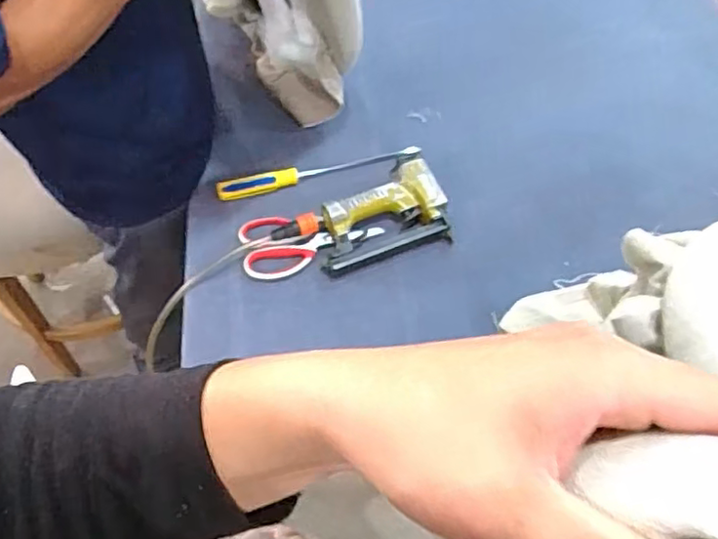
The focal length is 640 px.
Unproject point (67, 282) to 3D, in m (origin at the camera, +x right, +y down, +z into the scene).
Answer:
(-0.764, 0.034, 1.667)

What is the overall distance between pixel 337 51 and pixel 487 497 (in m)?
0.762

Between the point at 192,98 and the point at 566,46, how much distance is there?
68.8cm

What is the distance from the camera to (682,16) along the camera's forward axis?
1137mm

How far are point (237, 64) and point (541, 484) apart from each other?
104.1 centimetres

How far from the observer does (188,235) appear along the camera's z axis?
2.922 ft

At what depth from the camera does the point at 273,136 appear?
3.207 ft

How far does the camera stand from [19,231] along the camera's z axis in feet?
3.571

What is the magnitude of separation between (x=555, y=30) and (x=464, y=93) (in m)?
0.245

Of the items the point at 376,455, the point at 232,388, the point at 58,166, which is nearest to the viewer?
the point at 376,455

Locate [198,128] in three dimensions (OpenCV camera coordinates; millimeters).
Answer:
(-204, -179, 806)

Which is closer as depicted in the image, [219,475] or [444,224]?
[219,475]

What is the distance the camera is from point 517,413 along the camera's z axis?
0.650ft

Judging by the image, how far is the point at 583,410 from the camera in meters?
0.200

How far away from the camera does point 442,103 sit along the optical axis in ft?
3.365

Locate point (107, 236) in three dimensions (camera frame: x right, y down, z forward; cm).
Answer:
(-35.3, -4.6, 89.3)

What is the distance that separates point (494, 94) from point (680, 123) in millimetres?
287

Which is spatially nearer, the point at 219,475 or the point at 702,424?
the point at 702,424

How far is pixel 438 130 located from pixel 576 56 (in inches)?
12.32

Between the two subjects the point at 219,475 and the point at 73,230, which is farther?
the point at 73,230

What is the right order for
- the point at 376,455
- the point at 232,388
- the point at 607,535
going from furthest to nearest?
the point at 232,388
the point at 376,455
the point at 607,535

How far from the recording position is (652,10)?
1148 millimetres

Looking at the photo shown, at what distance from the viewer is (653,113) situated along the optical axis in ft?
3.261
